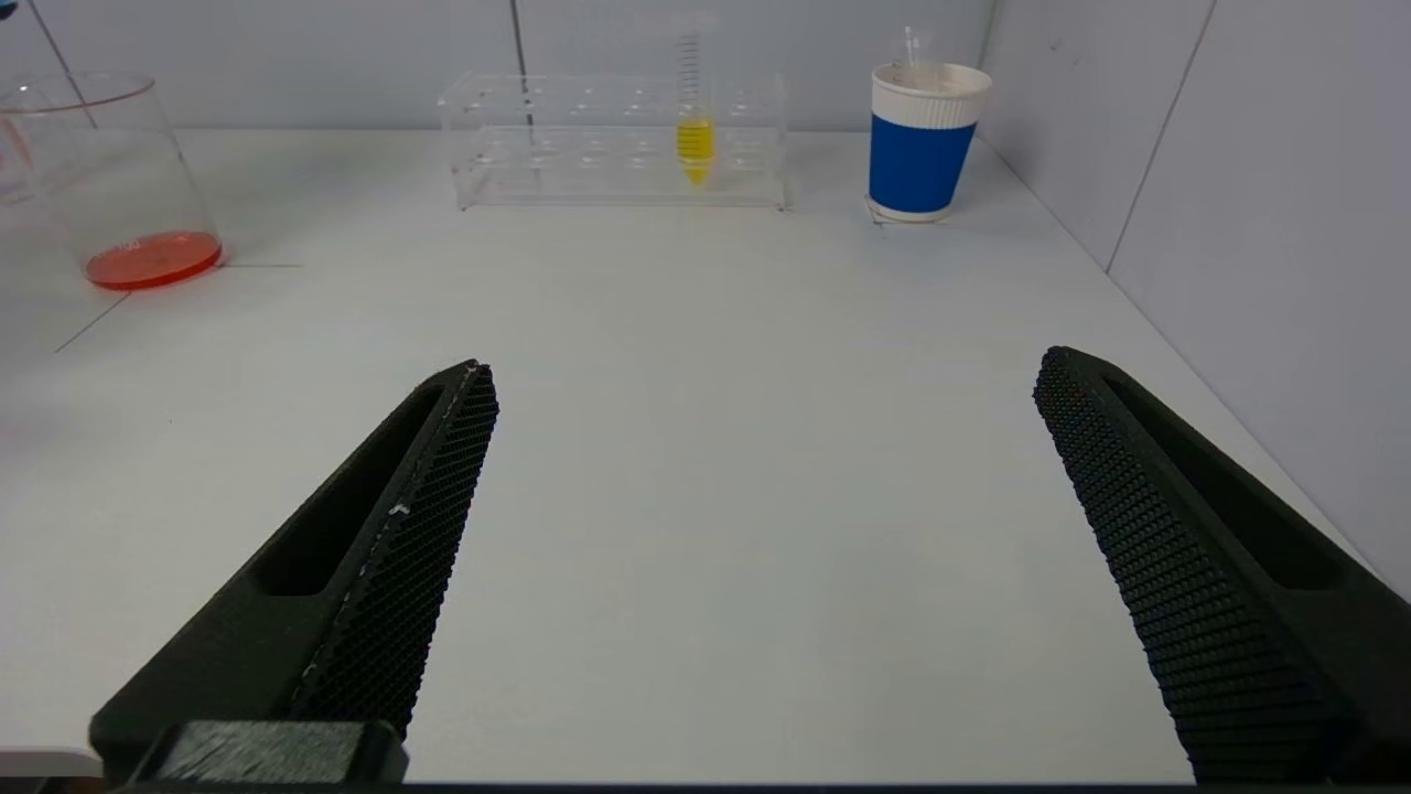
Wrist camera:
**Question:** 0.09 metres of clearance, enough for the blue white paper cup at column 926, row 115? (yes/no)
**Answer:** Yes

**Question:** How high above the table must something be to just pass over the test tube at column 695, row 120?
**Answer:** Approximately 0.074 metres

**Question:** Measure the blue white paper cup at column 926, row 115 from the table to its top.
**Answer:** Approximately 0.090 metres

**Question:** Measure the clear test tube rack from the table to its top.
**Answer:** Approximately 0.046 metres

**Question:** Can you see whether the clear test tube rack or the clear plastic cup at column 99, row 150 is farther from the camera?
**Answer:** The clear test tube rack

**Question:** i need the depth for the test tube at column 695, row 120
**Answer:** Approximately 0.495 metres

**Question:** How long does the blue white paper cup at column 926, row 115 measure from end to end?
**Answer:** Approximately 0.111 metres

